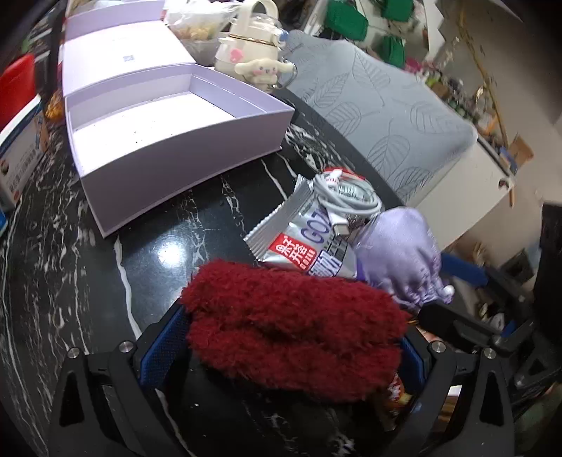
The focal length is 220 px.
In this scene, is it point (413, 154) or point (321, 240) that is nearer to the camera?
point (321, 240)

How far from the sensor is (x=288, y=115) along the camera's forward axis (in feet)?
0.704

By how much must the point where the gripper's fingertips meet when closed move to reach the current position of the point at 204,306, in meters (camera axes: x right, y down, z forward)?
(-0.033, -0.005, -0.044)

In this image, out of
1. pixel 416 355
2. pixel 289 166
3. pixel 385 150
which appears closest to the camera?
pixel 416 355

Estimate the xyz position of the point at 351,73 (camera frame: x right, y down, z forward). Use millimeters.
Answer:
(184, -419, 412)

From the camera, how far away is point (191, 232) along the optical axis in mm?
155

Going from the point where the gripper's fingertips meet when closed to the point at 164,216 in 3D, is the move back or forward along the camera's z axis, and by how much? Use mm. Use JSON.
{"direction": "forward", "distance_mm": 23}

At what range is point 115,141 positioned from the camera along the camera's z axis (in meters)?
0.176

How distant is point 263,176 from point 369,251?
139 millimetres

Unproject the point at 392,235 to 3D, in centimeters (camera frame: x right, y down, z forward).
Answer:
(6.8, -0.1, 11.7)

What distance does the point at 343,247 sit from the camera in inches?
4.45

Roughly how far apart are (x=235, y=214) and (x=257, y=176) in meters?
0.058

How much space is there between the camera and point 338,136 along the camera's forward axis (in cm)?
35.7

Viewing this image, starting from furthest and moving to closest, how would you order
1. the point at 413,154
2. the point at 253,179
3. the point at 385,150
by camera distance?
the point at 385,150, the point at 413,154, the point at 253,179

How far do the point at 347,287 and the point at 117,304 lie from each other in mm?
136

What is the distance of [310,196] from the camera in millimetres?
127

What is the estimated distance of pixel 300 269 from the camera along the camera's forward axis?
0.097m

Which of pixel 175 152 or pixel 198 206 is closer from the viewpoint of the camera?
pixel 175 152

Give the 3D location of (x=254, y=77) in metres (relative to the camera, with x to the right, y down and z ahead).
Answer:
(-0.036, -0.228, 0.244)

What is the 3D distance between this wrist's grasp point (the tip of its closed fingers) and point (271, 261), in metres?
0.045

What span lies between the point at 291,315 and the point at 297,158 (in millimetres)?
232

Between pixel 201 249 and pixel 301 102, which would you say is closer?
pixel 201 249

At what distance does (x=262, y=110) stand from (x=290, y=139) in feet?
0.206

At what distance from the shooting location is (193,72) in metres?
0.261

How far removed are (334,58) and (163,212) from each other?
579mm

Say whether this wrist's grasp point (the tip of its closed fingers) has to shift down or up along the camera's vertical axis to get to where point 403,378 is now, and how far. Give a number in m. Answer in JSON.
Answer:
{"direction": "down", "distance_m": 0.023}

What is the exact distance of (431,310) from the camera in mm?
85
